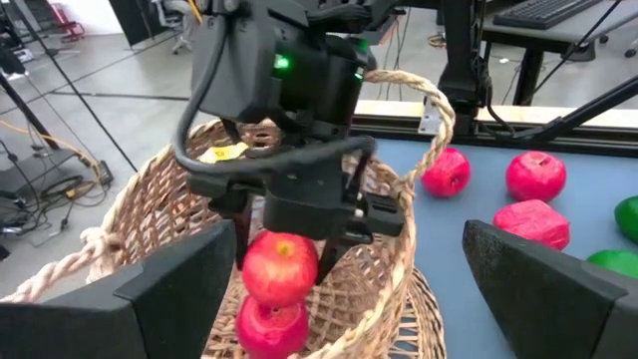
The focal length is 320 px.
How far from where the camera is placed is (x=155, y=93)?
3523 millimetres

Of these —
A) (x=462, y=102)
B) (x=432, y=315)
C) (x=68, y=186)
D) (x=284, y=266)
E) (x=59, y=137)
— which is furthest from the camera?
(x=59, y=137)

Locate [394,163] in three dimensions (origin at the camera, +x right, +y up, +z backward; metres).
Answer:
(0.144, 0.038, -0.639)

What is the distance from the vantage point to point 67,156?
93.72 inches

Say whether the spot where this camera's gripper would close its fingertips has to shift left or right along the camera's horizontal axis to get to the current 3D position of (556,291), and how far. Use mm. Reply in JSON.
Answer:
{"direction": "right", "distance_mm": 42}

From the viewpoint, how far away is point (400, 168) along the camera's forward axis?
625mm

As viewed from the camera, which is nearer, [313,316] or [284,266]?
[284,266]

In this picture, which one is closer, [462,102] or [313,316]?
[313,316]

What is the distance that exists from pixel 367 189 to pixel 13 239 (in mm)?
2540

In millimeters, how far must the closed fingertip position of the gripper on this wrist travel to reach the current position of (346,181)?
117

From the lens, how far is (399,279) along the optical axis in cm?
23.1

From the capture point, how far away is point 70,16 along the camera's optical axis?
5.283m

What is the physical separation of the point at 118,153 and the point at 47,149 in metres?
0.486

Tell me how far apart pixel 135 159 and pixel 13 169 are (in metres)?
0.802

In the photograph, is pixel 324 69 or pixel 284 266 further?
pixel 284 266

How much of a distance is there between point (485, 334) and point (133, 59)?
5619mm

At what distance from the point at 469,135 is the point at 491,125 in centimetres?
6.2

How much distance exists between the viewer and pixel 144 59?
4629mm

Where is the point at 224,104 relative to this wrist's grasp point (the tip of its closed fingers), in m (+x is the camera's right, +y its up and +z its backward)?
(-0.066, 0.064, -0.077)

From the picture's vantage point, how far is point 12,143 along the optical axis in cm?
273.7

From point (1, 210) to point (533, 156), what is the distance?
2.917 metres

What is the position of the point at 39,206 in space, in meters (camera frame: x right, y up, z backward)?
(-1.894, -0.164, -2.140)

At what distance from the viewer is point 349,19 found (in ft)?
0.661

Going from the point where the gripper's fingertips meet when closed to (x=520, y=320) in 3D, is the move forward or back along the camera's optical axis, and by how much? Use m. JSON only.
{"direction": "back", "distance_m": 0.028}

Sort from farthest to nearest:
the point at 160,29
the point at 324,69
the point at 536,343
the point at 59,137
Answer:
the point at 160,29, the point at 59,137, the point at 324,69, the point at 536,343

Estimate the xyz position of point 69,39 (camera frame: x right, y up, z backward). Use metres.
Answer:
(-4.245, 2.408, -5.366)

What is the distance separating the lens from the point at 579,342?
6.5 cm
